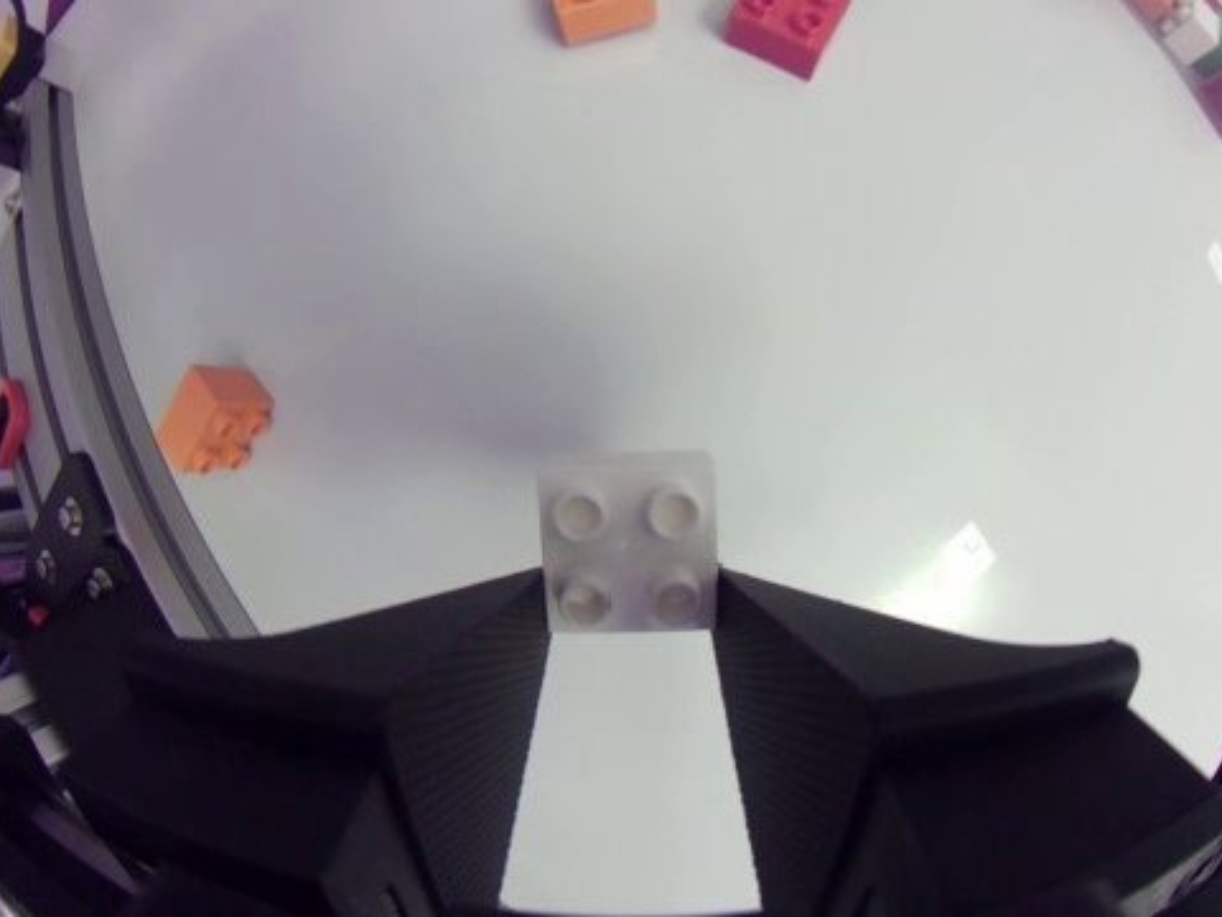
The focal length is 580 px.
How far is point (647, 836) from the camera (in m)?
0.172
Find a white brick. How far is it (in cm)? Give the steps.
Position in the image: (630, 541)
Opposite edges: (624, 455), (634, 631)
Span in the image = √((634 - 624)² + (631 - 455)²) = 176 px
Actual span ≈ 3.1 cm
Distance = focal length × actual span / span in the image = 580 × 3.1 / 176 = 10.2 cm
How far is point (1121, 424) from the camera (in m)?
0.159
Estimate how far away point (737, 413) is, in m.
0.166
